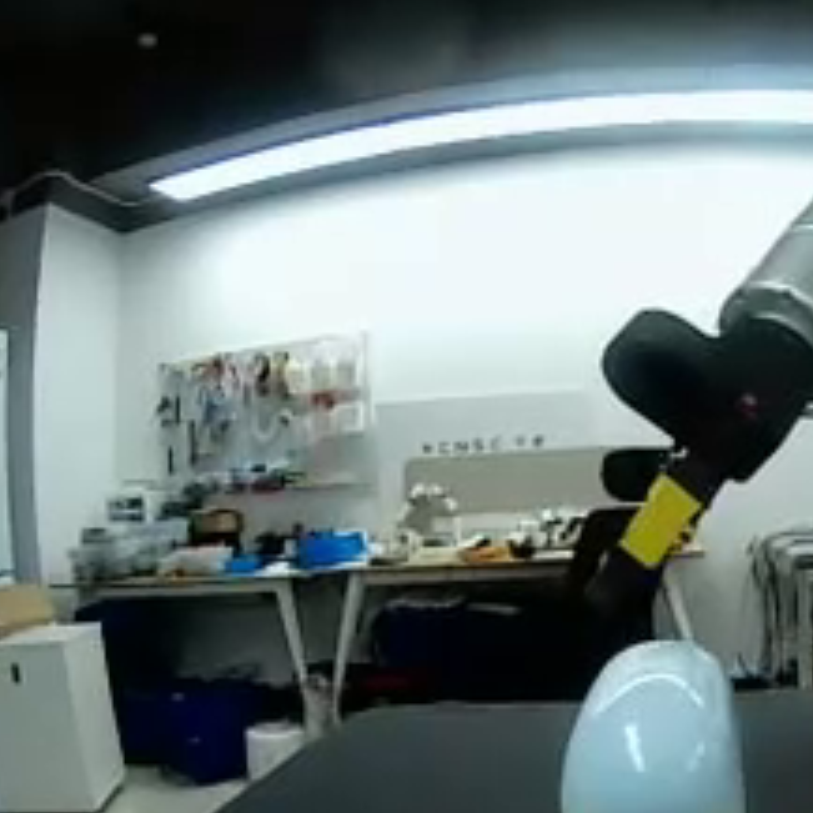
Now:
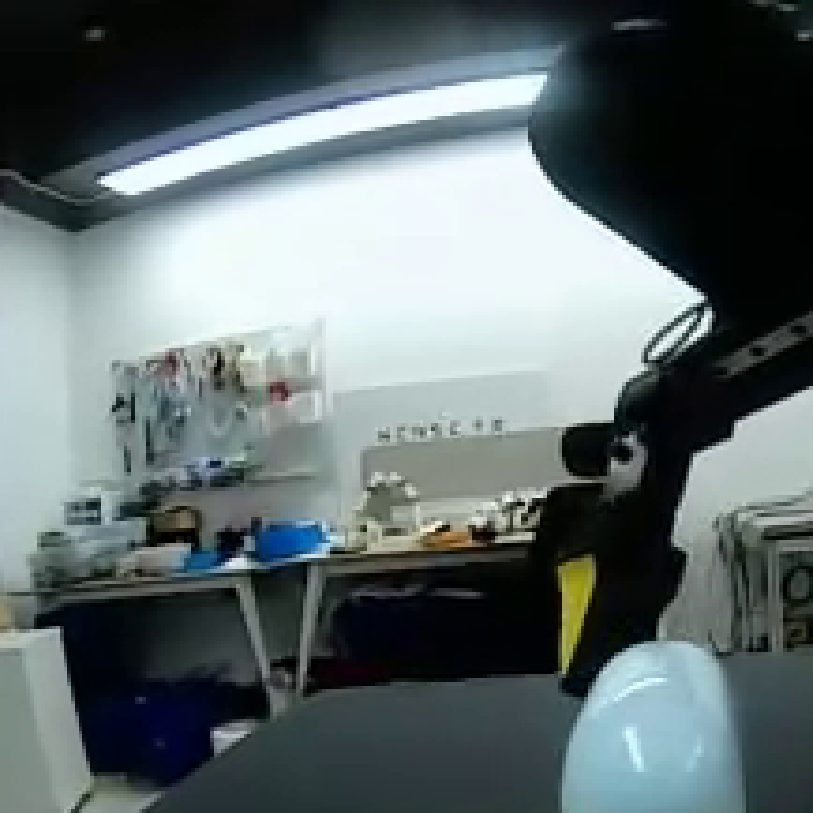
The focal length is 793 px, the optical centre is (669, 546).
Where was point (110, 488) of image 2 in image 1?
[153, 488]
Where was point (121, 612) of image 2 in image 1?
[161, 610]
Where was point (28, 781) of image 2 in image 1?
[62, 770]
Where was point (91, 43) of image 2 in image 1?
[144, 48]
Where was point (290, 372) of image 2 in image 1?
[335, 382]
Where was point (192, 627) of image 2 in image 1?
[230, 627]
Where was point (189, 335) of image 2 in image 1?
[235, 341]
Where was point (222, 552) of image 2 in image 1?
[263, 556]
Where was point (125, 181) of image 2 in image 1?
[174, 187]
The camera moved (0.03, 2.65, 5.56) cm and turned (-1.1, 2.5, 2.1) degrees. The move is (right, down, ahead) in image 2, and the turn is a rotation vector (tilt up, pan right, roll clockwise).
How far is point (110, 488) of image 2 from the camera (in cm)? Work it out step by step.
Same point in image 1: (153, 488)
Lens distortion: too large to triangulate
Depth ≈ 301.7 cm
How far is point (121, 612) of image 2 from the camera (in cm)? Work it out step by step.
Same point in image 1: (161, 610)
Lens distortion: too large to triangulate
Depth ≈ 286.0 cm
